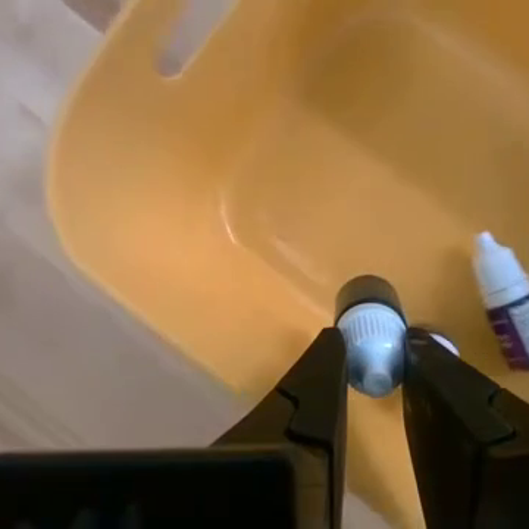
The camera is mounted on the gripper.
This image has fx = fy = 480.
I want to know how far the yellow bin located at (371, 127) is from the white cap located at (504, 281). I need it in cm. Just about 7.5 cm.
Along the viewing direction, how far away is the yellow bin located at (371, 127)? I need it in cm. About 17.8 cm from the camera.
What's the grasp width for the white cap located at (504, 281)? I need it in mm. I'd estimate 14 mm.
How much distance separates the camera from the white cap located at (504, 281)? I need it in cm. Approximately 15.6 cm.
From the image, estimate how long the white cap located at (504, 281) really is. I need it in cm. That's around 2.4 cm.
